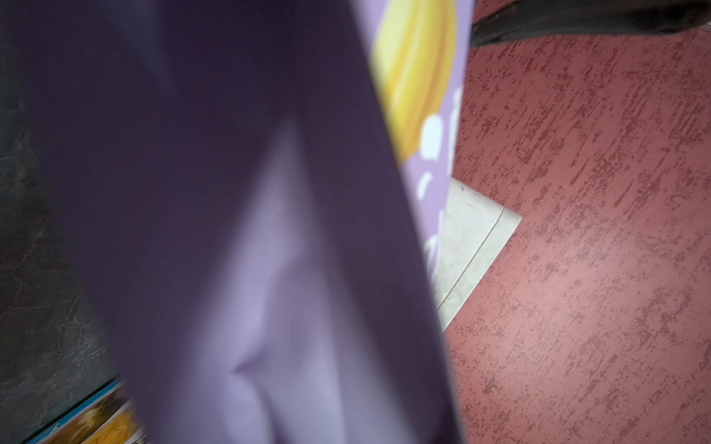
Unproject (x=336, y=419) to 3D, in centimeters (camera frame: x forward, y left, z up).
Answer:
(6.2, 0.4, -4.6)

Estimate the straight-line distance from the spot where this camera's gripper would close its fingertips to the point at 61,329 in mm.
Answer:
213

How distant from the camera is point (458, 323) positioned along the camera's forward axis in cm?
59.0

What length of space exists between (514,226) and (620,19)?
0.234 m

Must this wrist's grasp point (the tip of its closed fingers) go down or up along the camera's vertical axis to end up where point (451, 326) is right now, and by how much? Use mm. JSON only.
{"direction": "down", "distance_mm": 192}

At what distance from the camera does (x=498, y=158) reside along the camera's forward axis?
59.3 cm

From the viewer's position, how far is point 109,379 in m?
0.229

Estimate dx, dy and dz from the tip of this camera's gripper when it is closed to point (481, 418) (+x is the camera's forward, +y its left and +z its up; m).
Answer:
(0.469, -0.295, -0.374)

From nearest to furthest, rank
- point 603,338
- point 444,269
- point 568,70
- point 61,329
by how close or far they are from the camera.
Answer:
point 61,329 → point 444,269 → point 603,338 → point 568,70

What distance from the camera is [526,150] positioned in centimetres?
57.8

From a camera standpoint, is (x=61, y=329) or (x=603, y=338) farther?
(x=603, y=338)

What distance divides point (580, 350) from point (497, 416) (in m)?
0.222

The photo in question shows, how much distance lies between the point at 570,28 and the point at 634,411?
75.5 centimetres

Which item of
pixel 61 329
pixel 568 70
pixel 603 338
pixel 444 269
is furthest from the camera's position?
pixel 568 70

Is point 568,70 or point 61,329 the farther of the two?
point 568,70

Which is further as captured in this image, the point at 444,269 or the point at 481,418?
the point at 481,418

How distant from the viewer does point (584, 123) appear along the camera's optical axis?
550mm

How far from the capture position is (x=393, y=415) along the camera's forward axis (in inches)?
3.73

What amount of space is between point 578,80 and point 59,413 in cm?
93.6

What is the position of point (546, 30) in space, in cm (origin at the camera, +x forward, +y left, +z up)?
(9.3, -7.3, 6.5)

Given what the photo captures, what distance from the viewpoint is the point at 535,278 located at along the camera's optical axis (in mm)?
554

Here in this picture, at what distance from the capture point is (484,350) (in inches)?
22.51

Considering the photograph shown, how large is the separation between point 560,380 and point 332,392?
2.291 feet

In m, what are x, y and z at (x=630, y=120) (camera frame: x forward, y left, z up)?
(0.528, -0.593, 0.193)

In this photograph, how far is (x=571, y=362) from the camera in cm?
52.5

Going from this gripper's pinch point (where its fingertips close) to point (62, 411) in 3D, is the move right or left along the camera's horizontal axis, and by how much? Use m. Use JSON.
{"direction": "left", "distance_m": 0.238}

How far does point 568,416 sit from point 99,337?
78.9 cm
